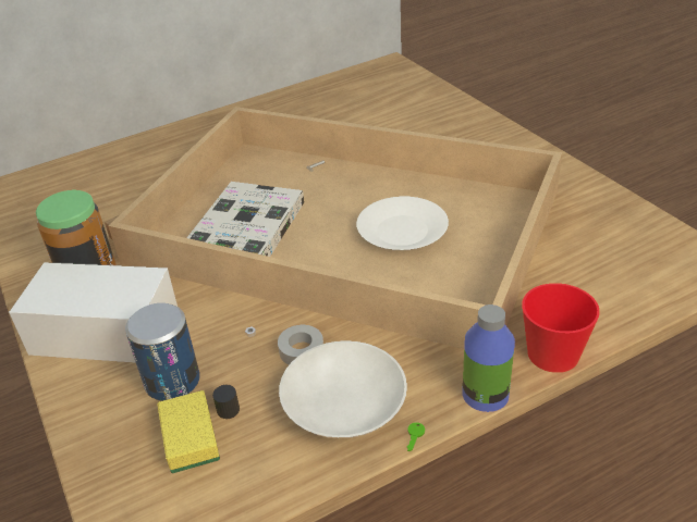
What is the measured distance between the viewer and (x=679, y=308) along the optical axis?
3.448ft

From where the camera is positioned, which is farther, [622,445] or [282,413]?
[622,445]

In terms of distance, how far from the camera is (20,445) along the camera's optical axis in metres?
1.732

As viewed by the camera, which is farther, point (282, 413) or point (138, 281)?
point (138, 281)

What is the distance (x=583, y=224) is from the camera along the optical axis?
1208 millimetres

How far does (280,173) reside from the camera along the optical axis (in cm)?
137.6

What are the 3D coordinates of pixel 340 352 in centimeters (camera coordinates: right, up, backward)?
(-1.1, -11.9, -98.7)

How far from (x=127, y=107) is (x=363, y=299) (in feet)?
2.444

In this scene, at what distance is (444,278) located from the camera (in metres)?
1.121

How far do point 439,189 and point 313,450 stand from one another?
566mm

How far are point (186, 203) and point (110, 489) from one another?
0.579m

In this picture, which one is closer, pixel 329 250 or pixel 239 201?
pixel 329 250

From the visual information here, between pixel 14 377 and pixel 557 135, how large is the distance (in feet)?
6.175

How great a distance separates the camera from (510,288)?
3.285 feet

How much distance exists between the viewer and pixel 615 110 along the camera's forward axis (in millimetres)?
2770

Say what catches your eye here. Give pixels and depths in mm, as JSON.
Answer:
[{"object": "jar", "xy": [73, 230], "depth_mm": 1072}, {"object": "can", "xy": [162, 350], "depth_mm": 910}, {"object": "box", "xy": [86, 309], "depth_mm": 993}, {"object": "plate", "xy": [402, 223], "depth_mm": 1227}]

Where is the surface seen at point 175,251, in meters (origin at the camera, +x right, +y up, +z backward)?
(-0.257, 0.014, -1.127)

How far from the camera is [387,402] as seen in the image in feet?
3.065
